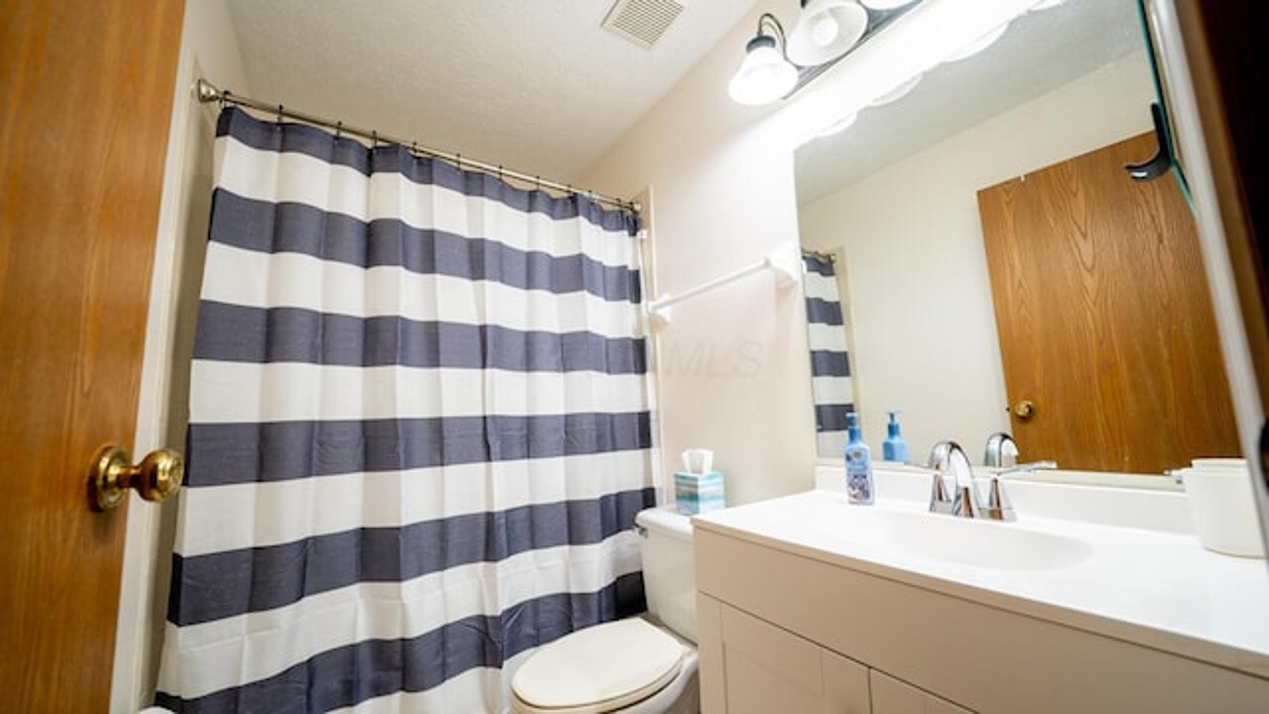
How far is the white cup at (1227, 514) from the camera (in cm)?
57.0
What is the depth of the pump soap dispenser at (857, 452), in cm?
96.9
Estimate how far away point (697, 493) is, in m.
1.319
